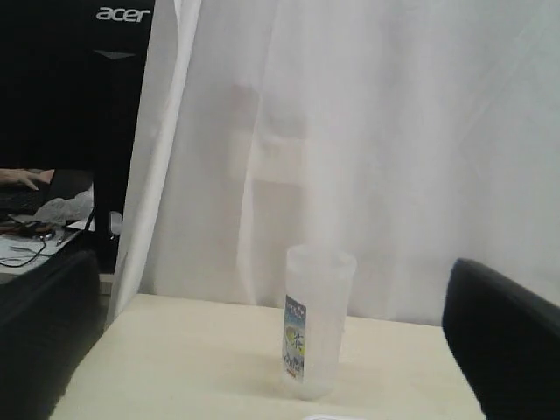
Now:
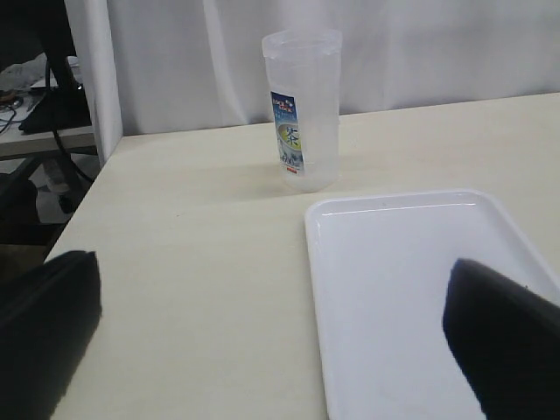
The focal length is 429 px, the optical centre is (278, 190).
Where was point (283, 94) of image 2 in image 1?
[297, 301]
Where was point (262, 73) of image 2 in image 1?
[279, 263]
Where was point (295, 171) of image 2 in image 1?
[294, 375]
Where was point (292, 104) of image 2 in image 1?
[303, 312]
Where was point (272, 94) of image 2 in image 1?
[287, 297]
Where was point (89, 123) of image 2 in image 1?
[110, 271]
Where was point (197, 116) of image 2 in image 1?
[211, 289]
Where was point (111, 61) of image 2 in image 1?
[151, 229]
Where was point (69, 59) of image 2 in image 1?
[113, 213]
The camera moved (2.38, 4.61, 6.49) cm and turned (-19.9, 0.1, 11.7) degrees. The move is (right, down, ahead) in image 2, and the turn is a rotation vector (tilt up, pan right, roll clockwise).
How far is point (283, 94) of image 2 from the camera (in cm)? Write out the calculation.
In image 1: (297, 301)
Lens distortion: small
Without the rotation = (297, 301) rotated by (19.9, -0.1, -11.7) degrees = (302, 145)
Parallax in y = 145 − 94 = 51 px
Pixels from centre = 145 − 190 = -45 px
Depth = (focal length × move down − pixels from centre × move ahead) / parallax = (429 × 4.61 − (-45) × 6.49) / 51 = (1977.69 − (-292.05)) / 51 = 2269.74 / 51 = 44.5 cm
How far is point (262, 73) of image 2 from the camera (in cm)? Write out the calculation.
In image 1: (279, 263)
Lens distortion: small
Without the rotation = (279, 263) rotated by (19.9, -0.1, -11.7) degrees = (278, 112)
Parallax in y = 112 − 73 = 39 px
Pixels from centre = 112 − 190 = -78 px
Depth = (focal length × move down − pixels from centre × move ahead) / parallax = (429 × 4.61 − (-78) × 6.49) / 39 = (1977.69 − (-506.22)) / 39 = 2483.91 / 39 = 63.7 cm
